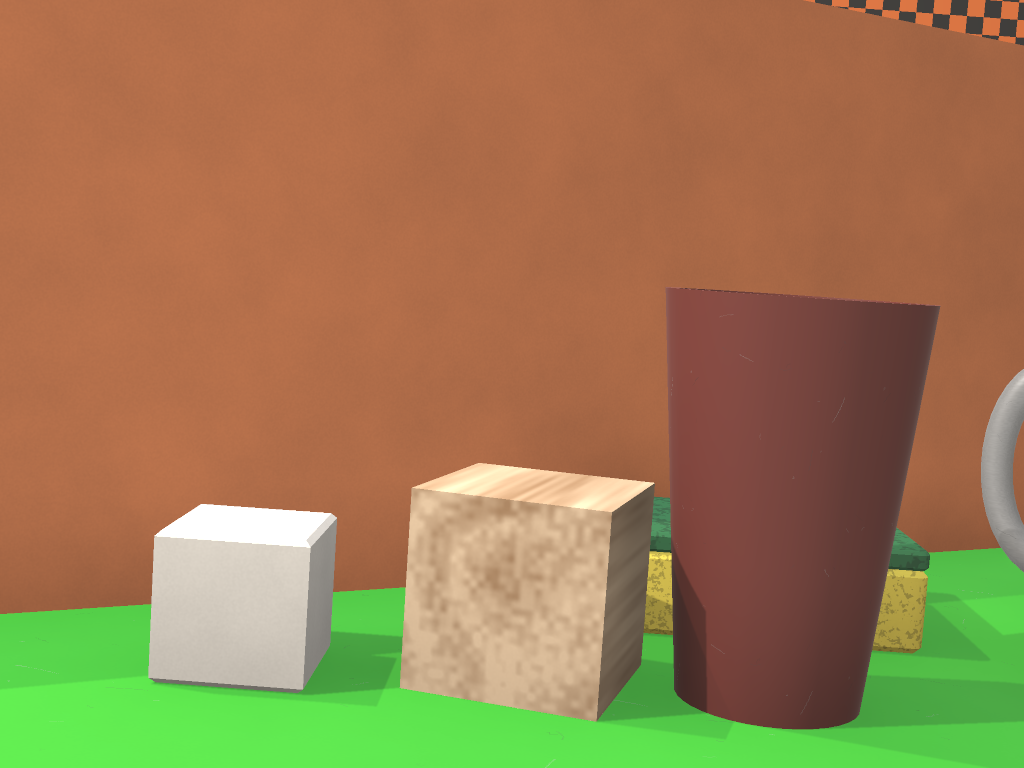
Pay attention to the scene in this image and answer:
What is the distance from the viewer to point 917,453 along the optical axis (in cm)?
55.9

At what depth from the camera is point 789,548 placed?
322 mm

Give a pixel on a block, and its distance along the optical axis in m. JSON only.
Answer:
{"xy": [526, 588], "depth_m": 0.330}

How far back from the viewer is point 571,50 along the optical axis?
456mm

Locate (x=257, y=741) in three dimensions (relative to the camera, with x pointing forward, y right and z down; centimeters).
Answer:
(29.8, -5.8, 8.1)

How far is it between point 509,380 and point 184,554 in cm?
15.9

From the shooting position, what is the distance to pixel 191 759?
28.5 cm

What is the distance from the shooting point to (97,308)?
388mm

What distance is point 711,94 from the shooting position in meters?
0.487

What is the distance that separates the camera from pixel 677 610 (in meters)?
0.347

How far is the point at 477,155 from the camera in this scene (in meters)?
0.443

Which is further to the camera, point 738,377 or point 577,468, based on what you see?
point 577,468

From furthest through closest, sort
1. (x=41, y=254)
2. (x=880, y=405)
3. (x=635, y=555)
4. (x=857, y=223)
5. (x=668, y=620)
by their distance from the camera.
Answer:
(x=857, y=223)
(x=668, y=620)
(x=41, y=254)
(x=635, y=555)
(x=880, y=405)

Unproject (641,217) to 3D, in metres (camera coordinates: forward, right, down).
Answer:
(0.478, 0.047, -0.061)

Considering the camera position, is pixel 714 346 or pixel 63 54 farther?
pixel 63 54

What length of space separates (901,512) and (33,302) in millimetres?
361

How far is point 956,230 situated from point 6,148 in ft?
1.243

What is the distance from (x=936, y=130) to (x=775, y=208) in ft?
0.297
